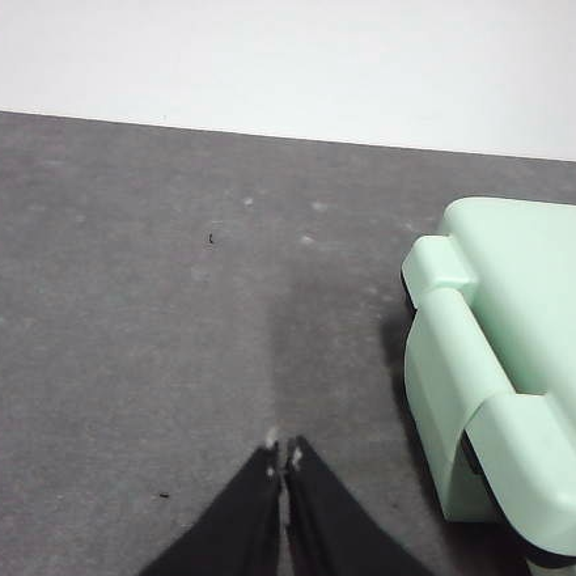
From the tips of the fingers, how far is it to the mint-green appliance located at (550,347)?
Roughly 5.3in
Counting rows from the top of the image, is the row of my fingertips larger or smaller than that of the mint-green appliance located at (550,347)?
Larger
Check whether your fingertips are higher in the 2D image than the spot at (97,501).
Yes
